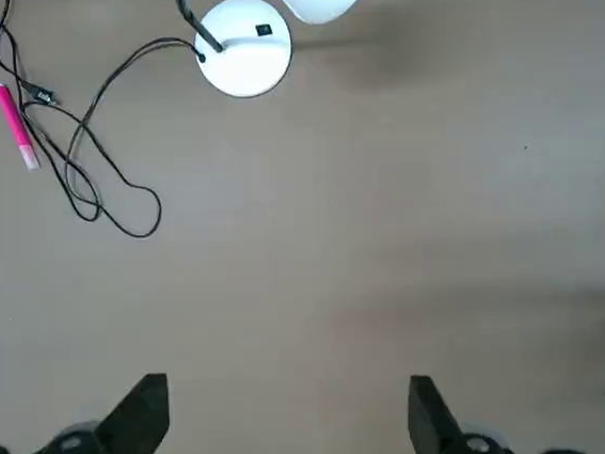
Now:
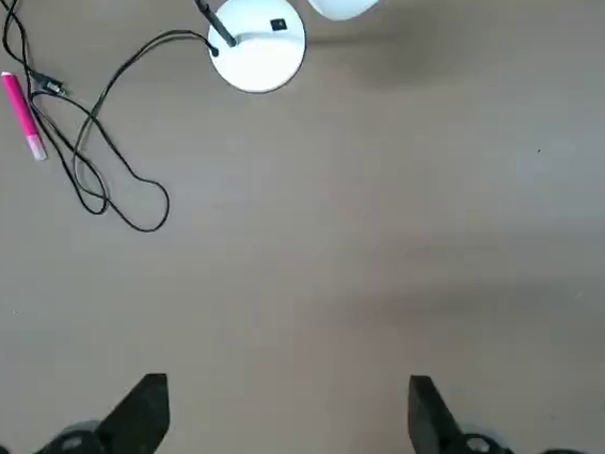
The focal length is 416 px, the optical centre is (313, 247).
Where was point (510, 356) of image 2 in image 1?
[503, 352]
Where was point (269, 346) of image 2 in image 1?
[263, 348]
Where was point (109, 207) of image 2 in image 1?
[102, 214]
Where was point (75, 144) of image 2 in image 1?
[67, 153]
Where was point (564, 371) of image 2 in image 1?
[558, 366]
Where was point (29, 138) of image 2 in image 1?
[21, 148]
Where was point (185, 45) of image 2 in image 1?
[173, 52]
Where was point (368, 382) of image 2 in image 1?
[363, 382]
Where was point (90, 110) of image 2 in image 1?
[81, 119]
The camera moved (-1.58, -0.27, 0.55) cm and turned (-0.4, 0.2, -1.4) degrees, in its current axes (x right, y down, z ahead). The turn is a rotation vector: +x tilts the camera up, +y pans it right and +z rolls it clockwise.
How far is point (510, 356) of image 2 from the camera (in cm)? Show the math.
In image 1: (503, 352)
Lens distortion: small
Without the rotation = (503, 352) rotated by (0.4, -0.2, 1.4) degrees = (498, 353)
Parallax in x = 498 - 510 = -12 px
Pixels from centre = 498 - 313 = 185 px
Depth = (focal length * move right - pixels from centre * move ahead) / parallax = (416 * (-1.58) - 185 * 0.55) / (-12) = (-657.28 - 101.75) / (-12) = -759.03 / (-12) = 63.3 cm
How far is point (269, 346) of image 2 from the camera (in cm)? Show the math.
In image 1: (263, 348)
Lens distortion: small
Without the rotation = (263, 348) rotated by (0.4, -0.2, 1.4) degrees = (259, 344)
Parallax in x = 259 - 269 = -10 px
Pixels from centre = 259 - 313 = -54 px
Depth = (focal length * move right - pixels from centre * move ahead) / parallax = (416 * (-1.58) - (-54) * 0.55) / (-10) = (-657.28 - (-29.7)) / (-10) = -627.58 / (-10) = 62.8 cm
